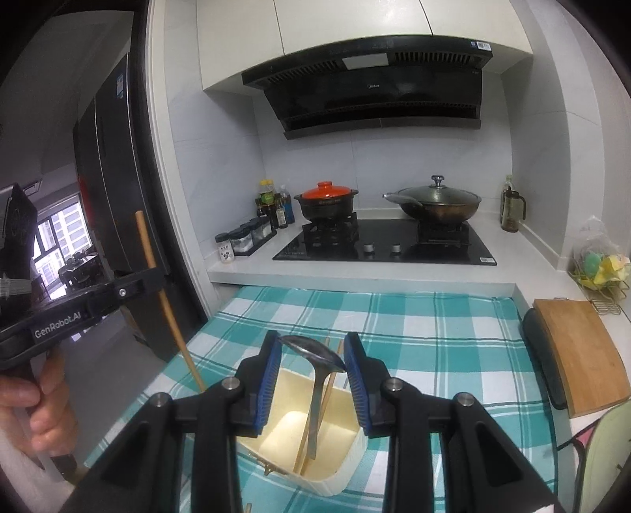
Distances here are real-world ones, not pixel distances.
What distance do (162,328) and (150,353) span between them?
76.2cm

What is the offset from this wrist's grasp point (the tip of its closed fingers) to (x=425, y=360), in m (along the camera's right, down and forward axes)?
(0.227, 0.137, 0.295)

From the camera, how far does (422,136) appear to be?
855 millimetres

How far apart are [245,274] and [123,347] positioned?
195.0 centimetres

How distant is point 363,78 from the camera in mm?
666

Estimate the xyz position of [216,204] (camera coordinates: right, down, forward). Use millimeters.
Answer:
(-375, -271, 882)

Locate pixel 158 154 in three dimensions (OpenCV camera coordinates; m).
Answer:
(-0.497, -0.386, 0.602)

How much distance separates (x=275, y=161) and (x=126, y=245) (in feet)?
2.901

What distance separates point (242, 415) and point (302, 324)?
0.536 m

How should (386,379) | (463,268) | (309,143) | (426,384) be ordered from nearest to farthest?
(386,379) < (426,384) < (463,268) < (309,143)

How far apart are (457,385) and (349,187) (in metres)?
0.968

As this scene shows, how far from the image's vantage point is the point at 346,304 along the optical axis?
63.6cm

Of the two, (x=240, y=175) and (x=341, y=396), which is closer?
(x=341, y=396)

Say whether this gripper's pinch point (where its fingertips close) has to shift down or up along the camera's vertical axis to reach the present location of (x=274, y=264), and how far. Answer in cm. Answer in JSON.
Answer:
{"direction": "up", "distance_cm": 6.5}

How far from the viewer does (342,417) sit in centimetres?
29.7

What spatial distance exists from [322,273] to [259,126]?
0.898m

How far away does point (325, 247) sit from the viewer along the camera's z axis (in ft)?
2.819

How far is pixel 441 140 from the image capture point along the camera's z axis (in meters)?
0.829

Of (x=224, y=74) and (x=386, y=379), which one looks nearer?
(x=386, y=379)

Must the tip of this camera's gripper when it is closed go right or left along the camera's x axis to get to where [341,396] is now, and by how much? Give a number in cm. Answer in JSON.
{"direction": "right", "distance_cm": 3.8}

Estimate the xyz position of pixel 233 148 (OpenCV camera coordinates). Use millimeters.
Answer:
(-346, -552, 937)

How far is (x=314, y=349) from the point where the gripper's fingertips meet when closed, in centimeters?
1.2

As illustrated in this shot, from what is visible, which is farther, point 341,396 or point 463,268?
point 463,268

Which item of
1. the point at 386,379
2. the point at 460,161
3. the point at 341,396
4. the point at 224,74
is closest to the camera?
the point at 386,379

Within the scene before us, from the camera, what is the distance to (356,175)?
41.61 inches

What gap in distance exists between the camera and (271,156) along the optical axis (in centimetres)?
113.8

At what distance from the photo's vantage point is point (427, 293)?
0.594 metres
